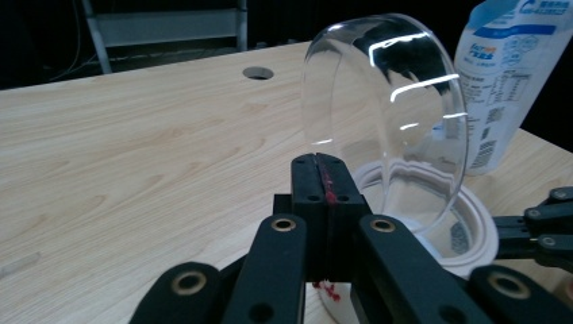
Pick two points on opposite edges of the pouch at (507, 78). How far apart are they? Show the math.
True size ≈ 8.4 cm
Opposite edges: (457, 49), (537, 96)
Size in pixels = √((537 − 457)² + (96 − 49)²) = 93 px
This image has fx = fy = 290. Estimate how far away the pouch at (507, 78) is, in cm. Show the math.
Distance = focal length × true size ÷ size in pixels = 290 × 8.4 ÷ 93 = 26.2 cm
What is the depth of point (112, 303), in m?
0.19
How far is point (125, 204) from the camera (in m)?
0.25
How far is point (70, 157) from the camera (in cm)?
28.2
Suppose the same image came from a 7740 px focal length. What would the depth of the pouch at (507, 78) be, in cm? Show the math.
Distance = focal length × true size ÷ size in pixels = 7740 × 8.4 ÷ 93 = 699.1 cm
